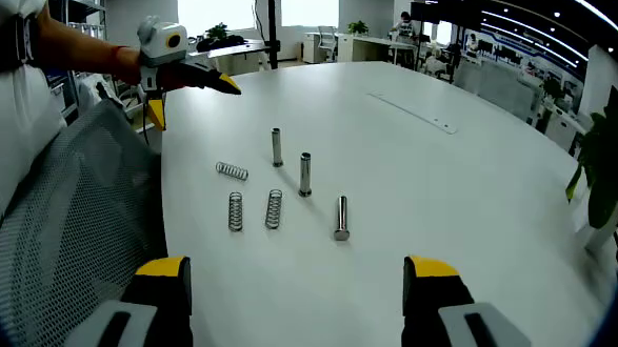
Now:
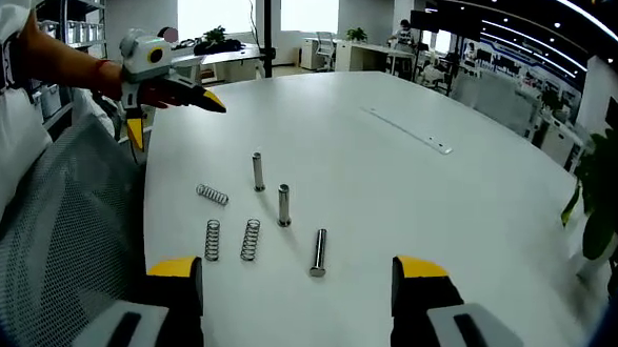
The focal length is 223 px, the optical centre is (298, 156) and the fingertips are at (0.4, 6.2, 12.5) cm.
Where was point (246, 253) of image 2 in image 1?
[270, 222]
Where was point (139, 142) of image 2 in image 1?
[160, 120]
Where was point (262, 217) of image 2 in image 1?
[283, 188]
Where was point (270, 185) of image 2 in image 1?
[287, 161]
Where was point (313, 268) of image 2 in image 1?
[337, 231]
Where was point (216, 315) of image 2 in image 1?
[236, 290]
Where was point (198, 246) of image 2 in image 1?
[220, 219]
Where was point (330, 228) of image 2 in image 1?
[349, 197]
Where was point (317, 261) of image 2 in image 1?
[340, 224]
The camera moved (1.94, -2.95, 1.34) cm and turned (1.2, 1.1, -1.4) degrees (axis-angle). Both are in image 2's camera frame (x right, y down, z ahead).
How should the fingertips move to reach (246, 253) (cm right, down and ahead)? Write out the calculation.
Match in image 1: (270, 222)
Lens distortion: too large to triangulate
Estimated depth ~ 22.4 cm
Right of the camera ~ -5.7 cm
Down from the camera ~ 10.7 cm
Offset = (right, down, depth) - fingertips = (-5.7, 10.7, 22.4) - (0.4, 6.2, 12.5) = (-6.1, 4.5, 9.9) cm
If I closed now, would that point be between the fingertips? no
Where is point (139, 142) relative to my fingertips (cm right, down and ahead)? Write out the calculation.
Match in image 1: (160, 120)
Lens distortion: too large to triangulate
Estimated depth ~ 23.2 cm
Right of the camera ~ -20.4 cm
Down from the camera ~ -1.9 cm
Offset = (right, down, depth) - fingertips = (-20.4, -1.9, 23.2) - (0.4, 6.2, 12.5) = (-20.8, -8.1, 10.7) cm
If I closed now, would that point be between the fingertips? no
